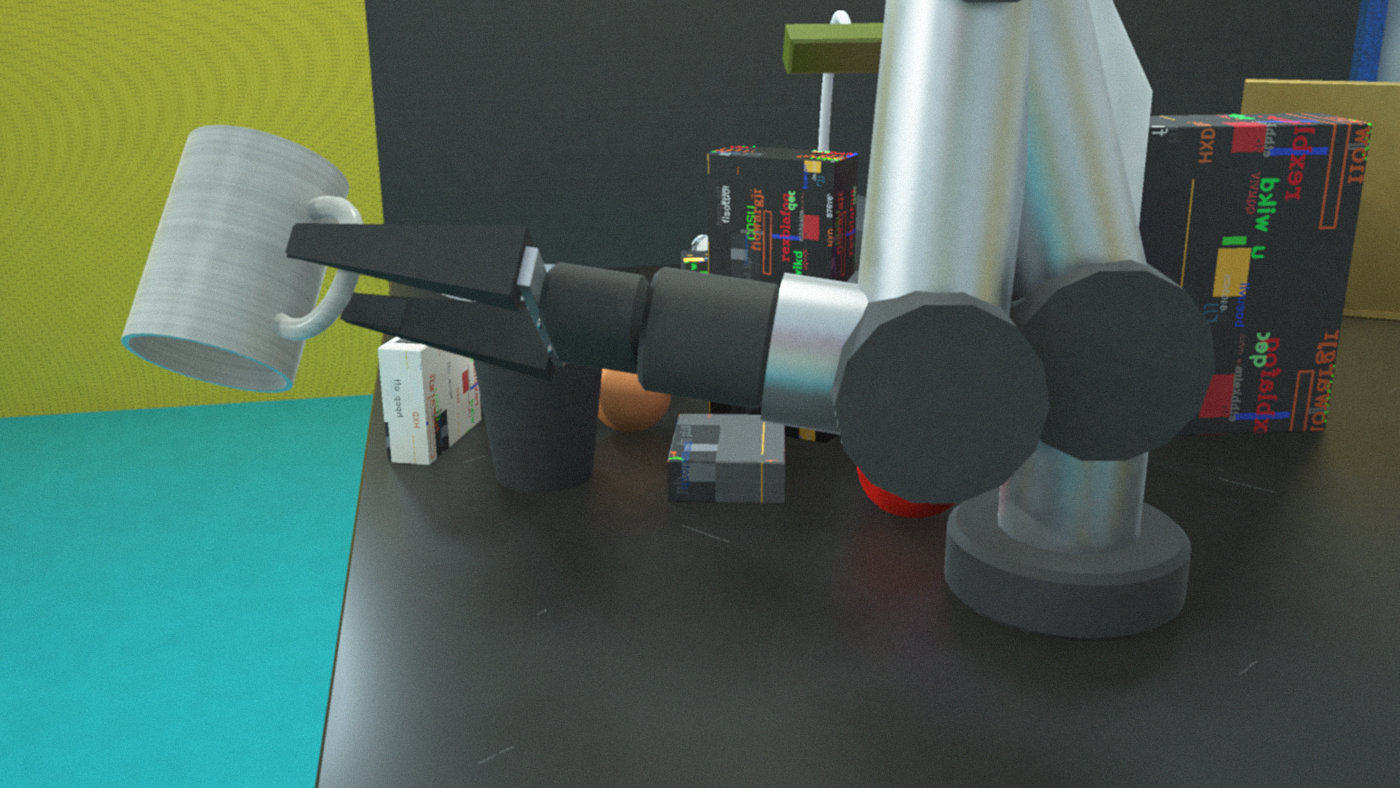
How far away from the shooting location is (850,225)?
32.96 inches

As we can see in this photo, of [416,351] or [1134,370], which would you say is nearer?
[1134,370]

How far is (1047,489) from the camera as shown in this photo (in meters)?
0.61

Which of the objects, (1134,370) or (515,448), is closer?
(1134,370)

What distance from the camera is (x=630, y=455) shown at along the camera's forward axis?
84.0 centimetres

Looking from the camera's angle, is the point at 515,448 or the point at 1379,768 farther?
the point at 515,448

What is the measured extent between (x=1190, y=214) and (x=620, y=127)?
31.08 inches

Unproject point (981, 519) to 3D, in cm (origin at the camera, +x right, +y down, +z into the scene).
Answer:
(14.3, 6.4, 65.4)

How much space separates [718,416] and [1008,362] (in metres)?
0.32

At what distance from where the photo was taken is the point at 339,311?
577 millimetres

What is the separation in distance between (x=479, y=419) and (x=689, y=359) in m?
0.37

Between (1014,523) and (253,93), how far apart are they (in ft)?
9.81

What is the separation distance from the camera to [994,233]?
0.55 metres

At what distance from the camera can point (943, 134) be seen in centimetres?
53.8

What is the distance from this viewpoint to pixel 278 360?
58.8cm

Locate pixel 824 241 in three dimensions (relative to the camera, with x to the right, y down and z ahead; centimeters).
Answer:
(7.9, -9.6, 81.6)

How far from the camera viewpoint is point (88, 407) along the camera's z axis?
3379mm

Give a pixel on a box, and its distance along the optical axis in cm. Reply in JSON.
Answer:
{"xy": [726, 460], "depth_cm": 75.8}
